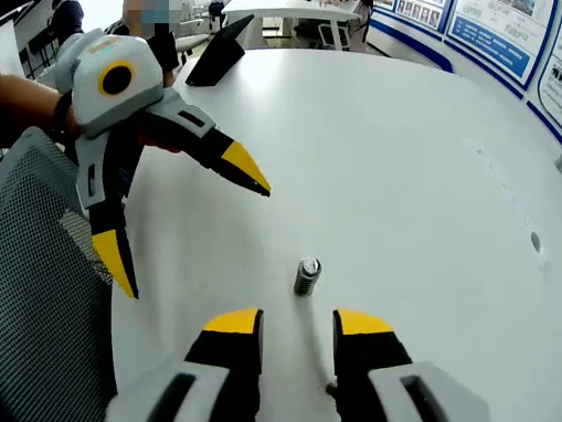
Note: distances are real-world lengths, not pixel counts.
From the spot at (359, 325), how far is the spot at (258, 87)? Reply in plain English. Around 0.426 meters, point to point.
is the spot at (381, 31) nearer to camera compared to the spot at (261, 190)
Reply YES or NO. NO
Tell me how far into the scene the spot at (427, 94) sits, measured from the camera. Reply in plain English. It's about 0.443 meters away.
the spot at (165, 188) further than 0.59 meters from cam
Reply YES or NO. NO
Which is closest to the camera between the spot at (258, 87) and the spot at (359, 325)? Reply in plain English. The spot at (359, 325) is nearer.
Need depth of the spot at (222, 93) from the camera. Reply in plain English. About 0.386 meters from the camera.
